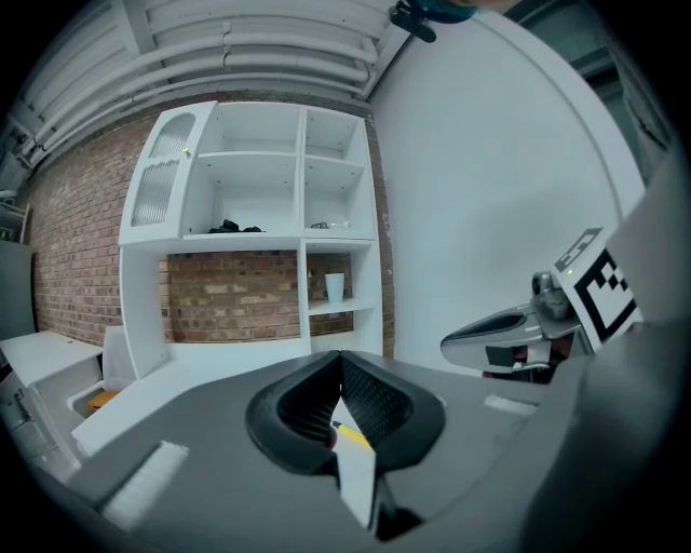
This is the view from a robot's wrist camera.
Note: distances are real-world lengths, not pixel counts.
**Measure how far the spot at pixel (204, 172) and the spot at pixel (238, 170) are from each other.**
About 14 centimetres

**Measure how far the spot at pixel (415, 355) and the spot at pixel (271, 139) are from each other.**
About 151 centimetres

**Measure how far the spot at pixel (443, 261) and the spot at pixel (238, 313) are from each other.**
About 104 centimetres

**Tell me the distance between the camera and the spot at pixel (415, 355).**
About 88 centimetres

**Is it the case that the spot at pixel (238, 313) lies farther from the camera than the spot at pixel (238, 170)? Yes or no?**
Yes

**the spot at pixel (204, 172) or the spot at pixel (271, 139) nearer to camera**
The spot at pixel (204, 172)

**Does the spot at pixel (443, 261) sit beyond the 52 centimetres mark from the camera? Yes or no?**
Yes

